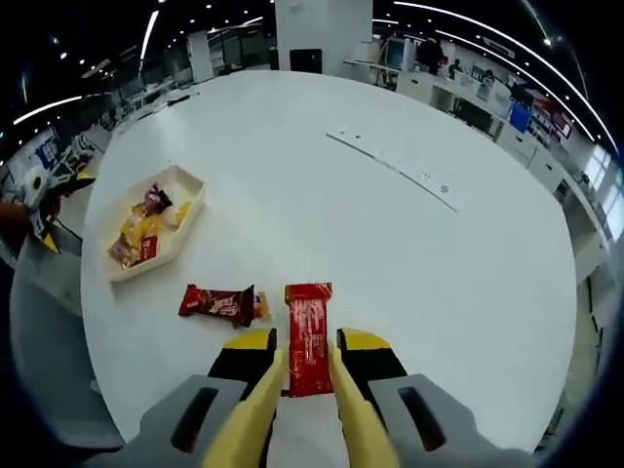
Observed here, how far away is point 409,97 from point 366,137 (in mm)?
1950

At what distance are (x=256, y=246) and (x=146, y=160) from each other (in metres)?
0.461

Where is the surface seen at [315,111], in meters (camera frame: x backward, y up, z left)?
(-0.479, 0.343, -0.019)

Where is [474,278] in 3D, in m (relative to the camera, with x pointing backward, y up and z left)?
(-0.195, -0.050, -0.210)

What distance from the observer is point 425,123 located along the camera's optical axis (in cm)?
47.2

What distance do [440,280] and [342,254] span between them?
0.393 ft

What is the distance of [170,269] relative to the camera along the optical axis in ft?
0.699

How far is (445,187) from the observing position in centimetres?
29.2

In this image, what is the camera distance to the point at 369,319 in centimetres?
18.0

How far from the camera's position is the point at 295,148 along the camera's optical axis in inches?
13.98

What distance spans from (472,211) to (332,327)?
0.295 meters

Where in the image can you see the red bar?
[308, 337]

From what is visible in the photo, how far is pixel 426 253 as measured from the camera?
0.723 ft

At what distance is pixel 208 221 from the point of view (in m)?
0.255

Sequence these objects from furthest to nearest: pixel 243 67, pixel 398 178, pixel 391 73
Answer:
pixel 243 67, pixel 391 73, pixel 398 178

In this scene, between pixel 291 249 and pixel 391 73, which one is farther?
pixel 391 73

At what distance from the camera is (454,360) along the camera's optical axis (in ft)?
0.470

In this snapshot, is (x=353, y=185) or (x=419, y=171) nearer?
(x=353, y=185)
